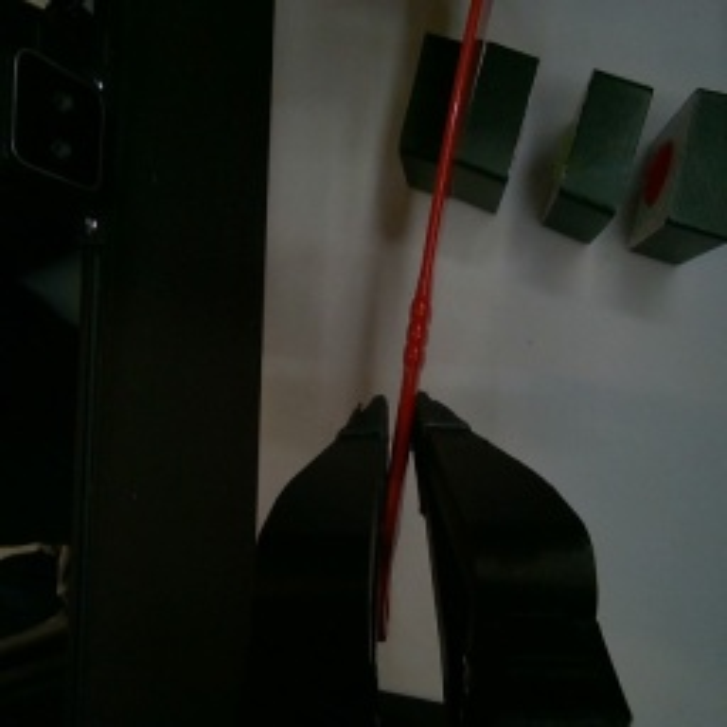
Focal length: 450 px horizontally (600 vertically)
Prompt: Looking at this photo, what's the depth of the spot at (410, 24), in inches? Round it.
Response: 8

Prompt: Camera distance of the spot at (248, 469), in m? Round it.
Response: 0.22

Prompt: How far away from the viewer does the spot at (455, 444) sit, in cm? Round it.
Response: 10

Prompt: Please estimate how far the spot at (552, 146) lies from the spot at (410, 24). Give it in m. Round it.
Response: 0.08

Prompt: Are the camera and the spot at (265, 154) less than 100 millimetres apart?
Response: no

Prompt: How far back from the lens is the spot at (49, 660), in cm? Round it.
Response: 53

